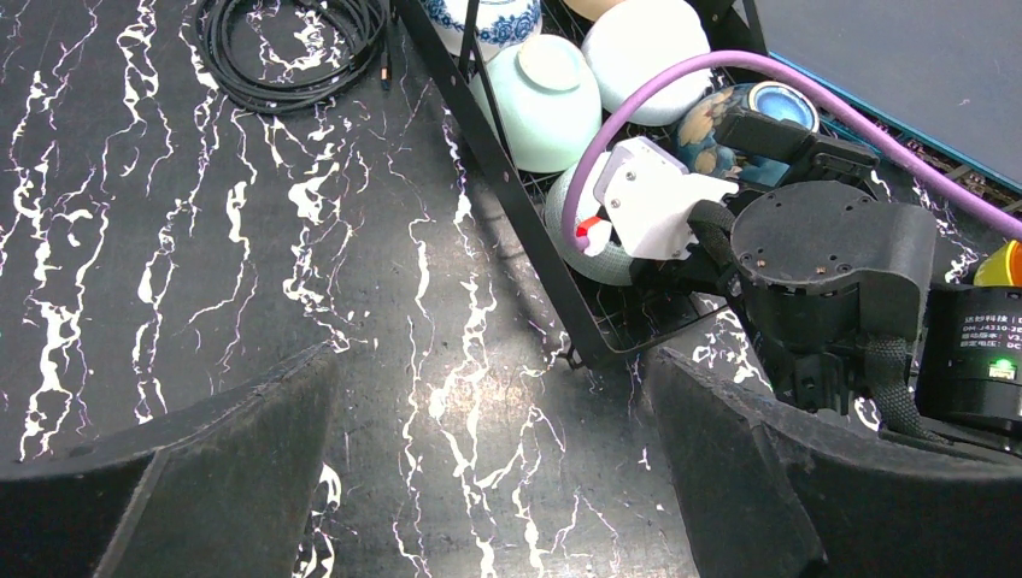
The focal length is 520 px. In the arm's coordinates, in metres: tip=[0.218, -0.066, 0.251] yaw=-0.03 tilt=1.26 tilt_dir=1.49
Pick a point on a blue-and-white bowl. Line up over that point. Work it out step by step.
Blue-and-white bowl: pixel (520, 24)
Where the gripper would land: (437, 440)
Gap right in the image ≈ 0.050 m
Gap up in the image ≈ 0.342 m
Image right, in the arm's axes = (cos(yaw), sin(yaw)) = (cos(-0.03), sin(-0.03)) = (1.000, -0.030)
Image up, in the arm's axes = (-sin(yaw), cos(yaw)) = (0.030, 1.000)
Move = gap right * image right + gap up * image up = 0.050 * (1.000, -0.030) + 0.342 * (0.030, 1.000) = (0.060, 0.341) m
Goal = tip + move = (0.218, -0.066) + (0.060, 0.341) = (0.278, 0.275) m
Length of the move = sqrt(0.060^2 + 0.341^2) = 0.346 m
Lined up before the move (within 0.02 m)? 0.346 >= 0.02, so no
